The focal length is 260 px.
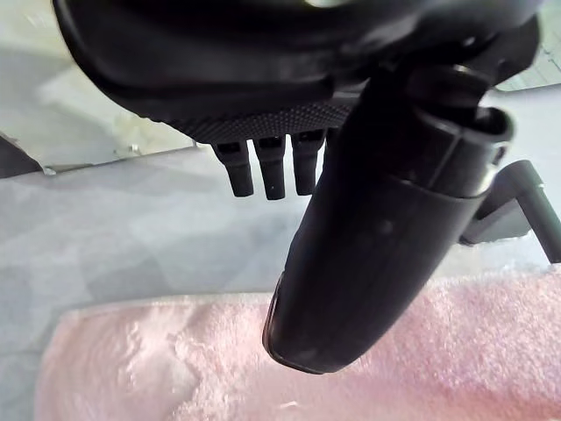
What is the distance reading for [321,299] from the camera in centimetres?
5.9

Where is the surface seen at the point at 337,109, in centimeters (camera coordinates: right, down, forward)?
(1.1, -2.9, 6.8)

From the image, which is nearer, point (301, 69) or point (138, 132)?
point (301, 69)

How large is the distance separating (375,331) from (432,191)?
0.034m

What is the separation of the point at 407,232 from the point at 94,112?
0.290 m

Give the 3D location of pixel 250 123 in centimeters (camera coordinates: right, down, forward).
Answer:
(-1.2, -2.7, 7.4)

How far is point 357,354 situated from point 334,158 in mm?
48

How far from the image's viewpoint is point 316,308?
0.199 ft

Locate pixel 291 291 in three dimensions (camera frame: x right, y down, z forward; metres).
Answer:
(0.000, 0.017, 0.065)

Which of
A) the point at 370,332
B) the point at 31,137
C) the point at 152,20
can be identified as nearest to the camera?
the point at 152,20

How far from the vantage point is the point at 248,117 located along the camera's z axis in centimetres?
7.0

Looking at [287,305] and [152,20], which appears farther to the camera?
[287,305]

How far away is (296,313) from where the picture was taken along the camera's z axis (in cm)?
6.5

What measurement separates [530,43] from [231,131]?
6.7 cm

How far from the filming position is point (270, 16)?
40 millimetres

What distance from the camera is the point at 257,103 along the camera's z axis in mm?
54

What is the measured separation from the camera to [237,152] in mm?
127

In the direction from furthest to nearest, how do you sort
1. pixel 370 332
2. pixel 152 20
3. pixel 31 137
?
1. pixel 31 137
2. pixel 370 332
3. pixel 152 20

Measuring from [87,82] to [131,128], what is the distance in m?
0.056

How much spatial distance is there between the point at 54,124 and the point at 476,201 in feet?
1.083

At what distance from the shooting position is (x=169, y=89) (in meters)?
0.050

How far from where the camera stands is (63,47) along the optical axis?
182 millimetres

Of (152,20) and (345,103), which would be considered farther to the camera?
(345,103)
